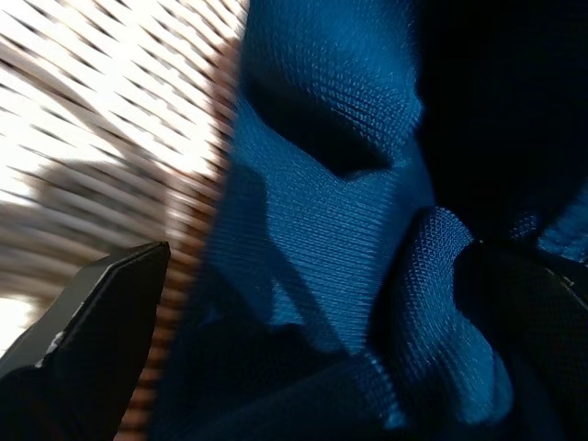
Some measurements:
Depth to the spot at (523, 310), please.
About 8 cm
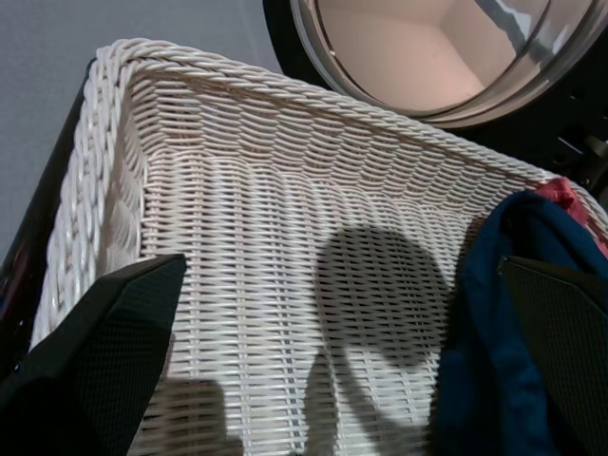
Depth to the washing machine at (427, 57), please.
About 35 cm
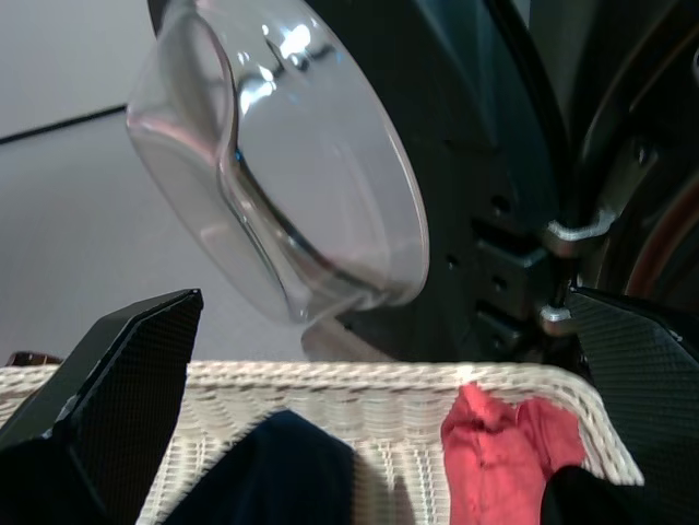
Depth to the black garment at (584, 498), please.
About 6 cm
